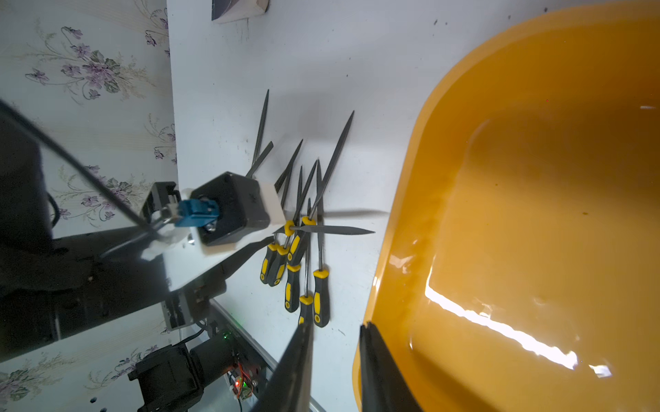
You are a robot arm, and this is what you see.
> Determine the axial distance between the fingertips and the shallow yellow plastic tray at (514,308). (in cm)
4.8
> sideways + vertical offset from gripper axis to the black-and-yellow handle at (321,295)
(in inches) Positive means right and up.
[-0.5, -4.5]
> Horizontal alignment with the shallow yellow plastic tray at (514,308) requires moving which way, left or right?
right
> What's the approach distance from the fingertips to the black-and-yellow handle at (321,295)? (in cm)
12.8
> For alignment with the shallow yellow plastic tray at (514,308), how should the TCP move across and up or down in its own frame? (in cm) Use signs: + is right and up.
[12.2, -3.9]
